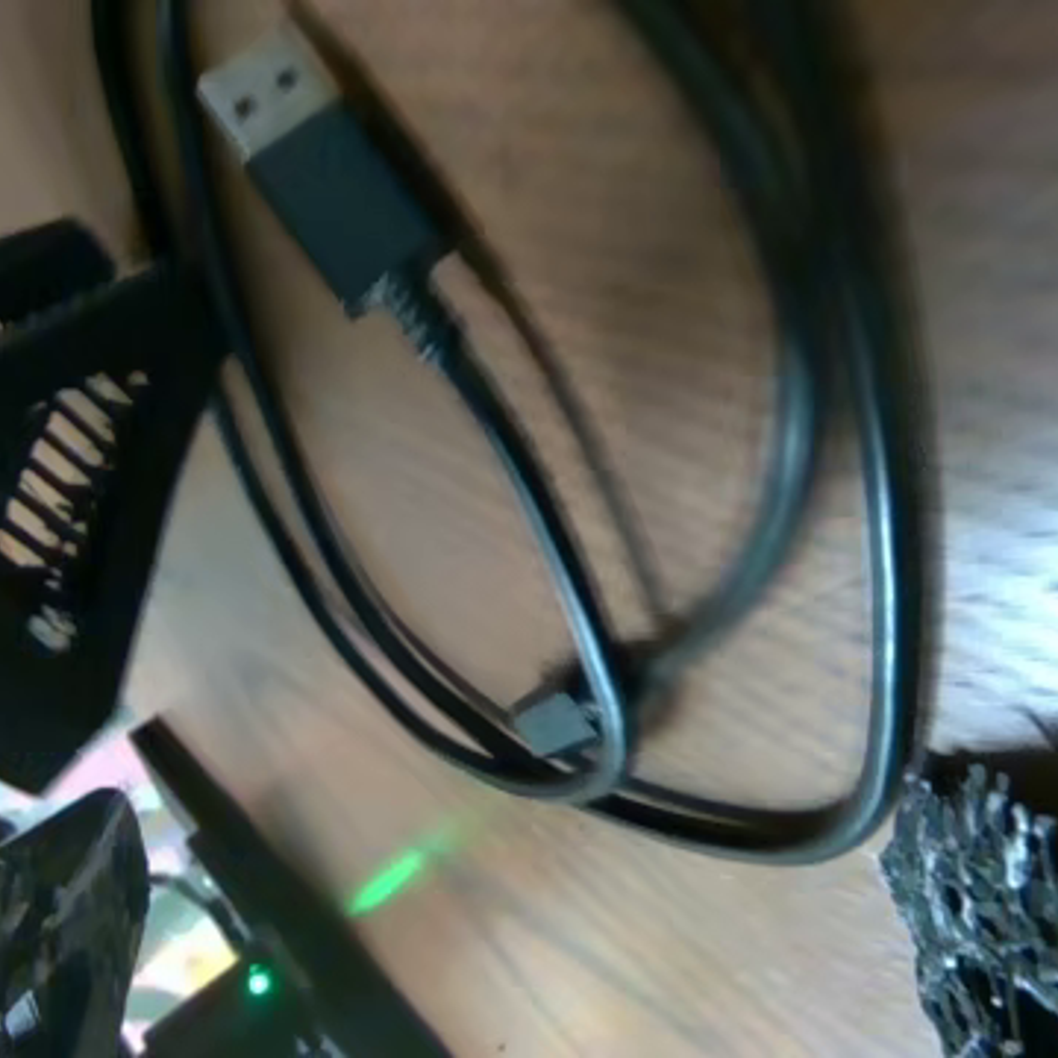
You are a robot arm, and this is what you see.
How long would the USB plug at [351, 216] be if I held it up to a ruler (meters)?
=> around 0.031 m
